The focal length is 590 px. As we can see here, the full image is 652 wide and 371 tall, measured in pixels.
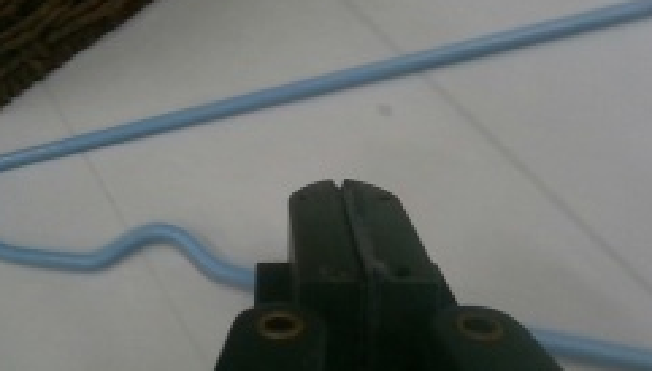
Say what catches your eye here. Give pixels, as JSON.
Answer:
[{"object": "blue hanger", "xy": [417, 63]}]

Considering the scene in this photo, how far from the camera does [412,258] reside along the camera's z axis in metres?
0.08

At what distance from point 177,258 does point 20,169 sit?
6.2 centimetres

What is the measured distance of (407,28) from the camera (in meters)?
0.17

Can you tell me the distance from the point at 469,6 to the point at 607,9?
0.04 metres

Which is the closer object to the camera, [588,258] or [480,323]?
[480,323]

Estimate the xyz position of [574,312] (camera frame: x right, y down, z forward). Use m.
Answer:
(0.055, 0.029, 0.135)

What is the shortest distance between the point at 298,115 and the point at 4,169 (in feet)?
0.30

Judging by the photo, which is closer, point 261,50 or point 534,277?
point 534,277

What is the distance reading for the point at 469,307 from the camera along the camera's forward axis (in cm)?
7.5

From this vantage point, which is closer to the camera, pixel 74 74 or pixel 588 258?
pixel 588 258

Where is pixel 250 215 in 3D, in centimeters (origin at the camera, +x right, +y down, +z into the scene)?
(-2.0, 0.8, 15.6)

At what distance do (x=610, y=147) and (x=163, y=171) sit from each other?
11.8 centimetres

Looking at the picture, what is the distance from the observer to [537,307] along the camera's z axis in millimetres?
136

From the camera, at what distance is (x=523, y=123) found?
15.7 centimetres

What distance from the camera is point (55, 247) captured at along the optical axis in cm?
15.9

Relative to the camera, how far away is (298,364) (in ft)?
0.20

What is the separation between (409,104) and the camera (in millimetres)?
164
